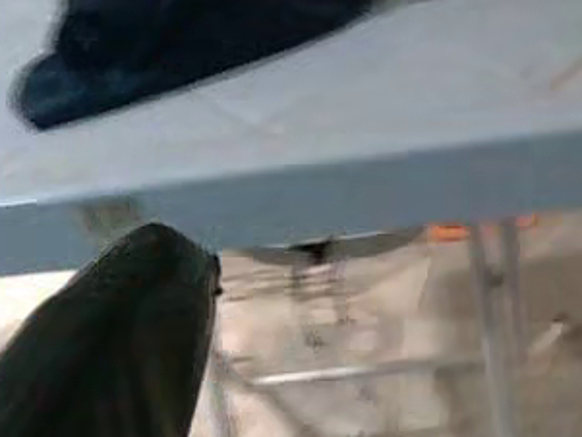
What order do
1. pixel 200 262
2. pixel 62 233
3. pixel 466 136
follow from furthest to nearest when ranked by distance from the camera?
pixel 62 233, pixel 466 136, pixel 200 262

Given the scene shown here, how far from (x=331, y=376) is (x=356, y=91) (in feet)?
2.43

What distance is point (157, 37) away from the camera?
445mm

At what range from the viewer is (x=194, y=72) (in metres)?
0.45

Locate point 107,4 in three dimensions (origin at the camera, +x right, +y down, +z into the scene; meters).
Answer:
(-0.097, -0.115, 0.449)

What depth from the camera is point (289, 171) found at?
0.35 meters

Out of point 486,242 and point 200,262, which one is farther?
point 486,242

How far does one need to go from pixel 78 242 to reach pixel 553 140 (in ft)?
0.73

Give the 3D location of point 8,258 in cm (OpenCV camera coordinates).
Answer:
(-13.2, 1.9, 39.6)

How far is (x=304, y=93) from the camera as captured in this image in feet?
1.35

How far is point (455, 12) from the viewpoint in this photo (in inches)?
18.47

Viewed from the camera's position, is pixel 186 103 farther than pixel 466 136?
Yes

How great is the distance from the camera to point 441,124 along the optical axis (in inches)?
13.70

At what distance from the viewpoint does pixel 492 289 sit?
31.73 inches

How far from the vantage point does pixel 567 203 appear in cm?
33.6

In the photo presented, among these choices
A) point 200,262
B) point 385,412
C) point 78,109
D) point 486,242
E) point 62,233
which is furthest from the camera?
point 385,412

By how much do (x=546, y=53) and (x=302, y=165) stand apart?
5.69 inches

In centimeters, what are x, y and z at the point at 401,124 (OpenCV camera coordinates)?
(5.1, -4.3, 35.7)

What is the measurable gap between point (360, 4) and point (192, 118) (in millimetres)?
155

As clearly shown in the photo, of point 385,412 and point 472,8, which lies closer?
point 472,8

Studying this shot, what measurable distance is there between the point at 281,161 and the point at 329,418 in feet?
2.90

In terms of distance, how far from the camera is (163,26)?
44.6 cm

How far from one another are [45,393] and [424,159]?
284 millimetres
